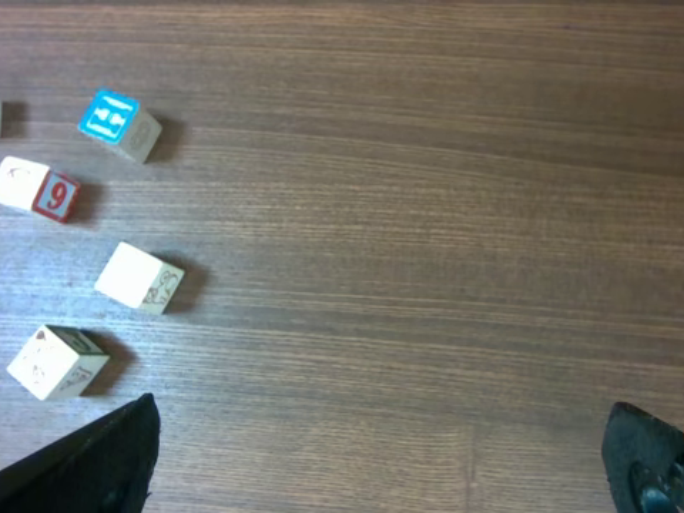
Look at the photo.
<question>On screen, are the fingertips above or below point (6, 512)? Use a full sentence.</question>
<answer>The fingertips appear above point (6, 512) in the frame.</answer>
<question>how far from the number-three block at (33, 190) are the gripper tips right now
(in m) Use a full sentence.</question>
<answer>Measured from the fingertips, the number-three block at (33, 190) is 0.287 m away.</answer>
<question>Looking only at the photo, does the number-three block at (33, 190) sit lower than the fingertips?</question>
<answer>No.</answer>
